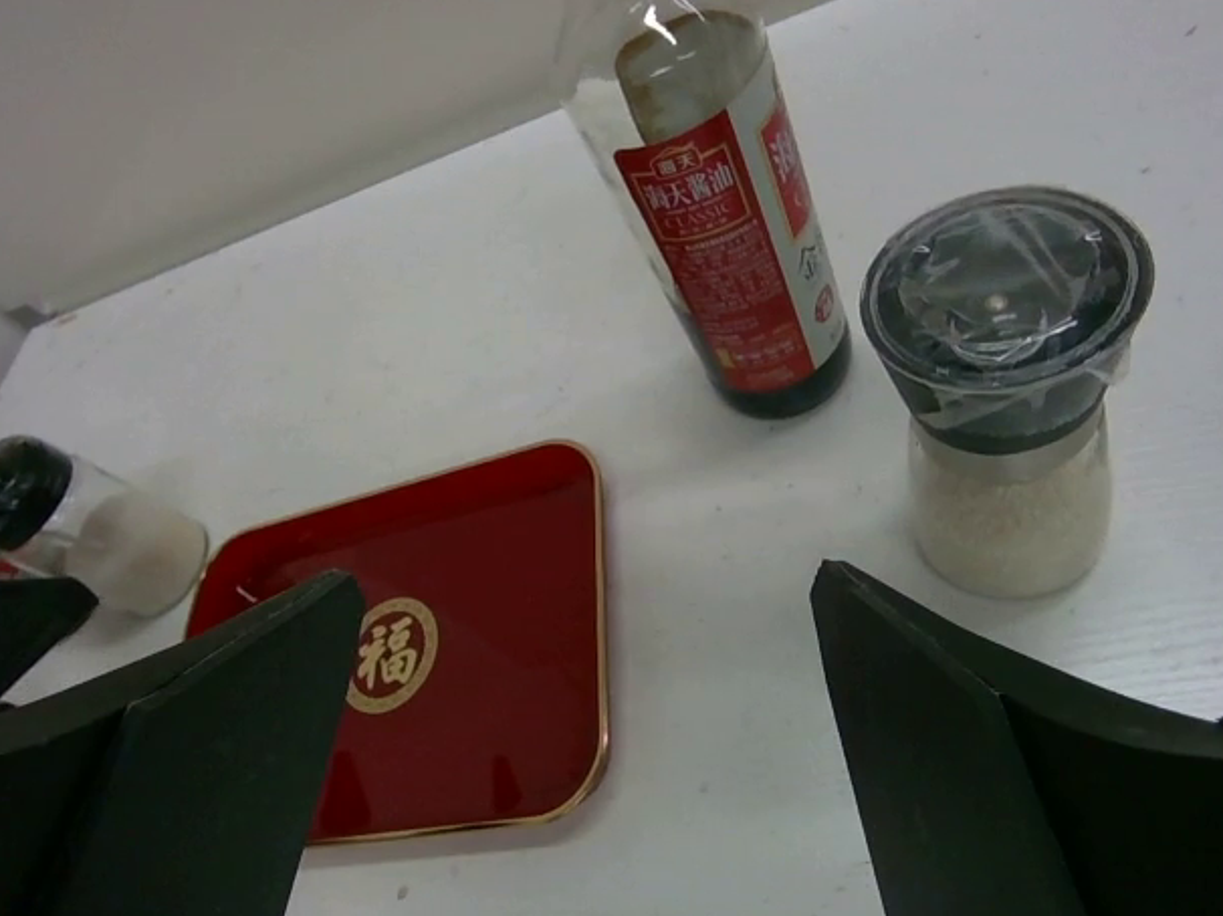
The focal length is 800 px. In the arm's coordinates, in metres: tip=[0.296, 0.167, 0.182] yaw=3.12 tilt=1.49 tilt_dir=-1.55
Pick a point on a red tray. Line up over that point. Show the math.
Red tray: pixel (475, 721)
Going straight down, the gripper lands at: (802, 785)
Gap right in the picture ≈ -0.132 m
Gap up in the picture ≈ 0.040 m
Picture right, in the arm's axes = (cos(yaw), sin(yaw)) = (cos(3.12), sin(3.12)) = (-1.000, 0.022)
Picture up, in the arm's axes = (-sin(yaw), cos(yaw)) = (-0.022, -1.000)
Move = gap right × picture right + gap up × picture up = -0.132 × (-1.000, 0.022) + 0.040 × (-0.022, -1.000) = (0.131, -0.043) m
Goal = tip + move = (0.296, 0.167) + (0.131, -0.043) = (0.427, 0.124) m
Length of the move = √(0.131² + (-0.043)²) = 0.138 m
Already lined up (within 0.02 m)? 0.138 ≥ 0.02, so no
